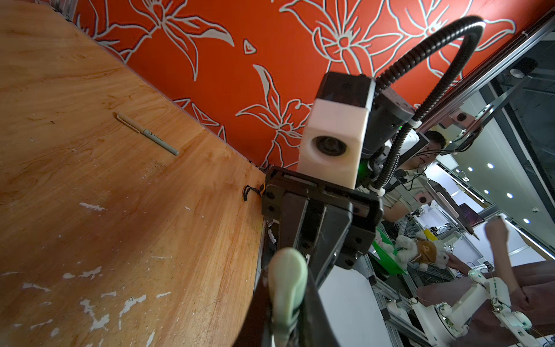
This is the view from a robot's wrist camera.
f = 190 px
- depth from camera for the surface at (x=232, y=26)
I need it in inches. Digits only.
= 22.2
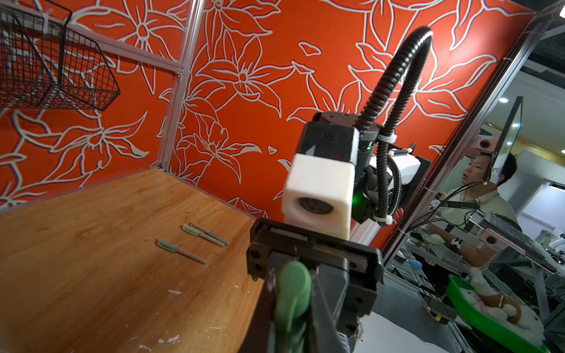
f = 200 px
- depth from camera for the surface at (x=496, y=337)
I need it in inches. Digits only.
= 35.7
